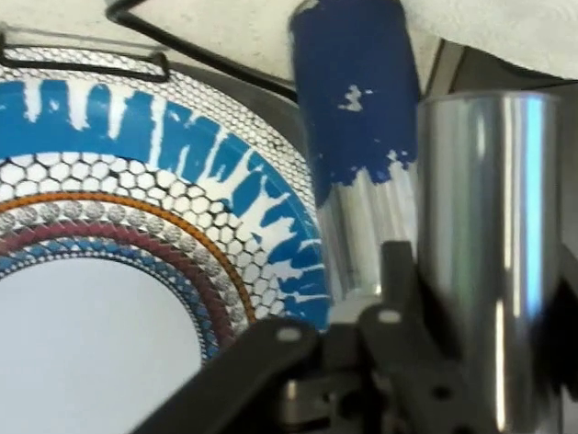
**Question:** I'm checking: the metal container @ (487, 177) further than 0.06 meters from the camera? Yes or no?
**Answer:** Yes.

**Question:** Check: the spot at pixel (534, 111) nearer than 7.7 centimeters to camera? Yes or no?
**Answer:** No.

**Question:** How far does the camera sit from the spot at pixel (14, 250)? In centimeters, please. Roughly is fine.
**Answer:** 43

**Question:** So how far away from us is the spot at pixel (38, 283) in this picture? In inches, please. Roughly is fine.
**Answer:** 17

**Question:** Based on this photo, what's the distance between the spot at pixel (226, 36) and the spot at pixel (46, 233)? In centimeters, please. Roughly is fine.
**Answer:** 17

